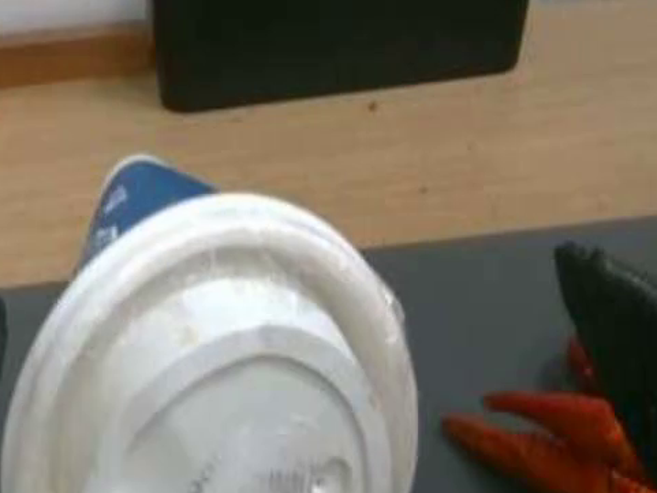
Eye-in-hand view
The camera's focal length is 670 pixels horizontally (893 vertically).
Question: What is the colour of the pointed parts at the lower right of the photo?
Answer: The pointed parts are red-orange.

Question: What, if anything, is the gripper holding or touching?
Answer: Nothing that can be clearly seen.

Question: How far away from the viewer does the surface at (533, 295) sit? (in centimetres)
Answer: 27.4 centimeters

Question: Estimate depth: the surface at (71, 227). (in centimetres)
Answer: 29.9 centimeters

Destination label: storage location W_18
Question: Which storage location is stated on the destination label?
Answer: The stated storage location is W_18.

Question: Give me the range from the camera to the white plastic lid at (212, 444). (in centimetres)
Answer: 12.3 centimeters

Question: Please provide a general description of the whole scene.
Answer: A round white lid-like object, seen from above, fills the lower left of the view, with a blue item bearing white markings partly visible behind it. Red-orange pointed parts and a black part appear at the lower right, over a dark grey surface. Behind these are a light wooden surface and a black object at the top edge.

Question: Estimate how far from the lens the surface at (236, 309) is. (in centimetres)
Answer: 12.3 centimeters

